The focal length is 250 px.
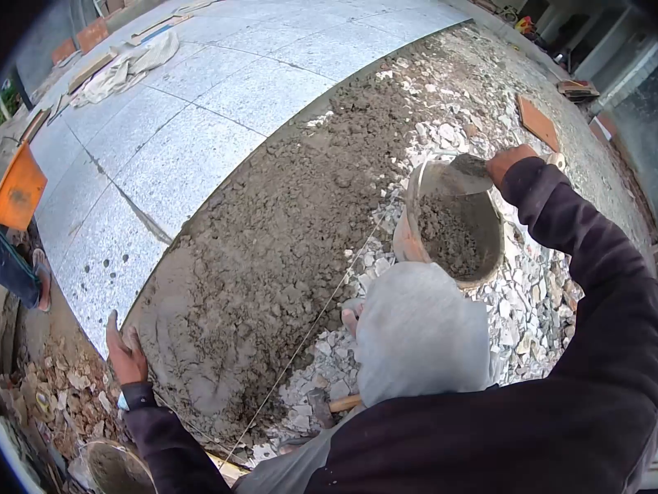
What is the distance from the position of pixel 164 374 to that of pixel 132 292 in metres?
0.224

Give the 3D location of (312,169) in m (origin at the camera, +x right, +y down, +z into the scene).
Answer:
(-0.051, -0.232, 0.739)

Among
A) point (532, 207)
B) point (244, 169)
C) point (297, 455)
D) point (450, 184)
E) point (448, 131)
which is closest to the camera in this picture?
point (532, 207)

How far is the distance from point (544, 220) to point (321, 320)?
511 millimetres

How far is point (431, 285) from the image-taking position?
234 mm

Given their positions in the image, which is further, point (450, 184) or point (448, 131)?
point (448, 131)

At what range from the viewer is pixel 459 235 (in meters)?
0.637

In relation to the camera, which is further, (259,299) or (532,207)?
(259,299)

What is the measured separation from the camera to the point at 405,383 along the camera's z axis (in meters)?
0.256

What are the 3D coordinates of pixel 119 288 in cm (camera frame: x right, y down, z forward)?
(-57.2, 9.7, 50.5)

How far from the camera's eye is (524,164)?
0.767 feet

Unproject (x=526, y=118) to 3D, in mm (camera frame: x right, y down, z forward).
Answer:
(1311, -921, 1167)

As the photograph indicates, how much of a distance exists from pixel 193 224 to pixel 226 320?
27.4cm

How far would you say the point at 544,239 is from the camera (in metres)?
0.227

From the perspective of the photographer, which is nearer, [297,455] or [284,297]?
[297,455]

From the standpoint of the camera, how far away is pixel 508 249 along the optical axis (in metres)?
0.775

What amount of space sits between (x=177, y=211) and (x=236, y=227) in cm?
18.3

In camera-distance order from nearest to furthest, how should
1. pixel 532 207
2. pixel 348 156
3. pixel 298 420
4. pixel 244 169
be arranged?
pixel 532 207
pixel 298 420
pixel 244 169
pixel 348 156

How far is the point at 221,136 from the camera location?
27.00 inches

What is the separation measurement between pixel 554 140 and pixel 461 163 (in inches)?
65.08

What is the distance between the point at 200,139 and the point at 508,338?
1195mm

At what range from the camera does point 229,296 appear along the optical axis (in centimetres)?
54.0

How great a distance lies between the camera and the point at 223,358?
502 mm
